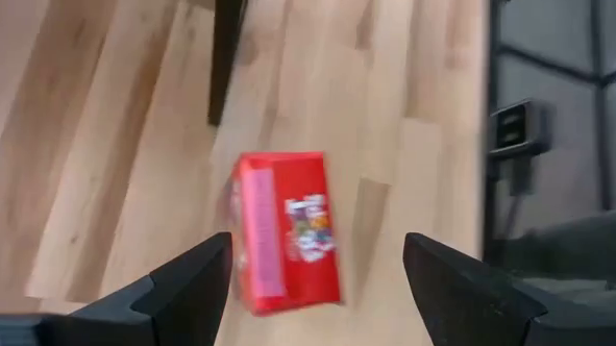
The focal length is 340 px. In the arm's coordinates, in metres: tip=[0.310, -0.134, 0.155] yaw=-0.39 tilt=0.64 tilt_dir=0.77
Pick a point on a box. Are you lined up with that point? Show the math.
Box: at (285, 231)
Going straight down, the gripper lands at: (286, 254)
Offset right in the image ≈ -0.001 m
Offset up in the image ≈ 0.010 m
Image right, in the arm's axes = (cos(yaw), sin(yaw)) = (cos(-0.39), sin(-0.39)) = (0.925, -0.380)
Image up, in the arm's axes = (-sin(yaw), cos(yaw)) = (0.380, 0.925)
Move = offset right × image right + offset up × image up = -0.001 × (0.925, -0.380) + 0.010 × (0.380, 0.925) = (0.003, 0.010) m
New position = tip + move = (0.310, -0.134) + (0.003, 0.010) = (0.313, -0.124) m
Length of the move = √(0.003² + 0.010²) = 0.010 m
Lined up (within 0.02 m)? 0.010 < 0.02, so yes
